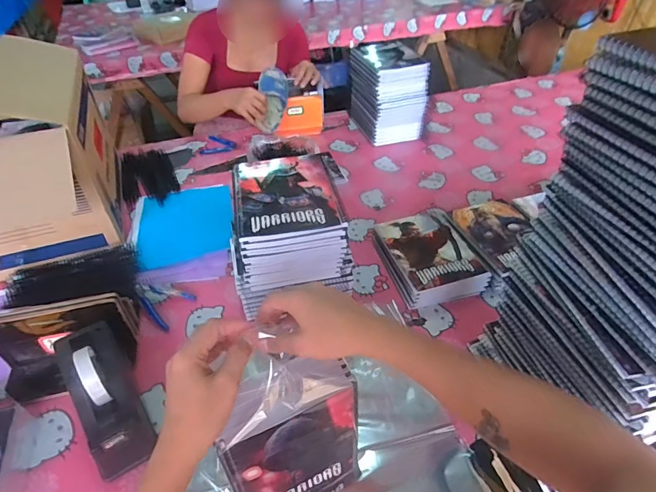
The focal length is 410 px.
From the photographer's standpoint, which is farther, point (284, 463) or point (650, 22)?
point (650, 22)

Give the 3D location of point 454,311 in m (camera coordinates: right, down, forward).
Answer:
(0.241, 0.124, 0.787)

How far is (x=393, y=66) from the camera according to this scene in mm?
1153

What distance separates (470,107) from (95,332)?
1343 mm

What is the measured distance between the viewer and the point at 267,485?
48.4cm

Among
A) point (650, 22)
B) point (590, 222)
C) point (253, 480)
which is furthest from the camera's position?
point (650, 22)

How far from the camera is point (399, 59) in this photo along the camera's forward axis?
1.17 meters

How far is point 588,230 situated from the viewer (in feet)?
1.35

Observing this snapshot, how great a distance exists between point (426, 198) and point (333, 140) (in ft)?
1.24

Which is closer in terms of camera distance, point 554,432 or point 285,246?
point 554,432

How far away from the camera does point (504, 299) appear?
547mm

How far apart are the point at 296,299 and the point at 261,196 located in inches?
11.00

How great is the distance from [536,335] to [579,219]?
0.16 m

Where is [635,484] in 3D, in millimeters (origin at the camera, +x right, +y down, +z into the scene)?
(216, 167, 290)

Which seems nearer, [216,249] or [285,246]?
[285,246]

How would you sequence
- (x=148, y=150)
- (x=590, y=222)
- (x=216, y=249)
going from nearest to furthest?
(x=590, y=222), (x=216, y=249), (x=148, y=150)

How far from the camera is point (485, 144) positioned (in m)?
1.25

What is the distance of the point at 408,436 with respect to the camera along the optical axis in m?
0.62

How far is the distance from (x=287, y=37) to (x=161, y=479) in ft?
4.52

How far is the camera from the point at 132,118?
94.85 inches

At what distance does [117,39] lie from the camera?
2156 mm

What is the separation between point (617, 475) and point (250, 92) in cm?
112.3

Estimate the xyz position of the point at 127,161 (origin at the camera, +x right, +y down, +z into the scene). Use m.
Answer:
(-0.576, -0.242, 1.192)
